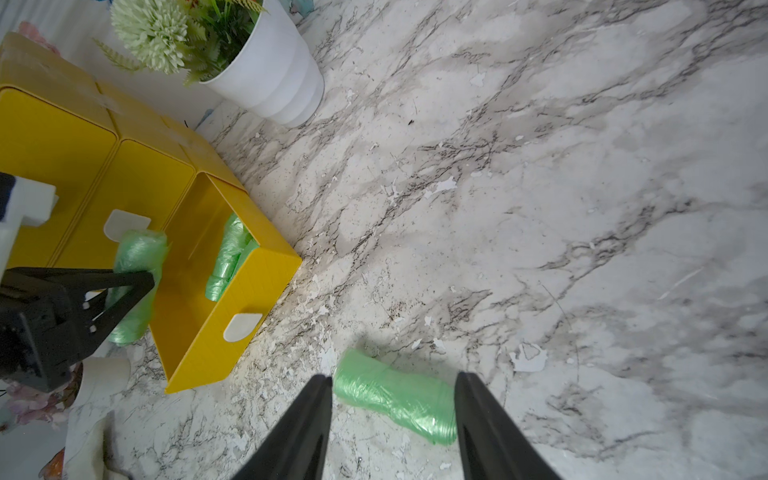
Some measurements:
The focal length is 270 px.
Using the camera on the wrist, should the hand be nudged up or down to point right at the green roll at (414, 399)?

down

From the tips of the fingers, how far forward along the approach axis is the green roll at (414, 399)?

2.7 inches

left/right distance from the fingertips to the green roll at (414, 399)

0.8 inches right

